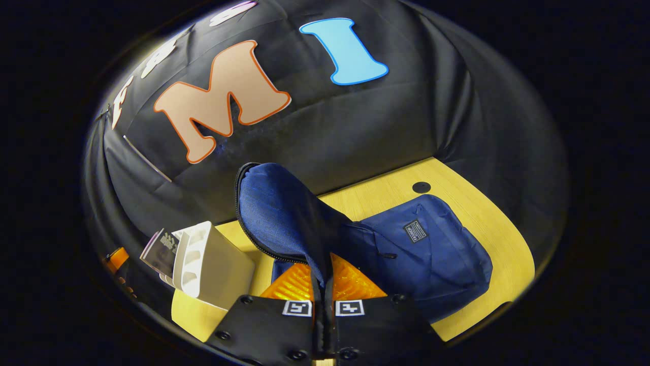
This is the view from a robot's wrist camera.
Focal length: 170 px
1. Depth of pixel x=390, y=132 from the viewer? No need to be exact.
407 millimetres.
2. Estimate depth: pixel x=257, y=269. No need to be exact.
347 millimetres.
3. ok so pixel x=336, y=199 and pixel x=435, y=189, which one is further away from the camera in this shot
Pixel x=336, y=199.
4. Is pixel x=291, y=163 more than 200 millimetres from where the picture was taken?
Yes.
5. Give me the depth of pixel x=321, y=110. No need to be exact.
358 millimetres.
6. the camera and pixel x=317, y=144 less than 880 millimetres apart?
Yes.
